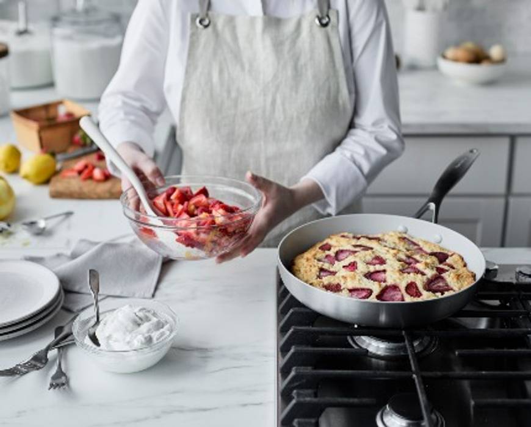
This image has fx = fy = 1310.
**Question:** Camera-to-baked crust @ x=382, y=268 range?
A) 3.63 m
B) 1.78 m
**Answer:** B

**Question:** Distance from camera to the stainless steel skillet @ x=379, y=226: does it exceed 1 m?
A) No
B) Yes
**Answer:** B

**Question:** What's the camera's distance to the glass mixing bowl @ x=195, y=227?
A) 0.67 m
B) 1.10 m
C) 1.80 m
D) 0.41 m
**Answer:** C

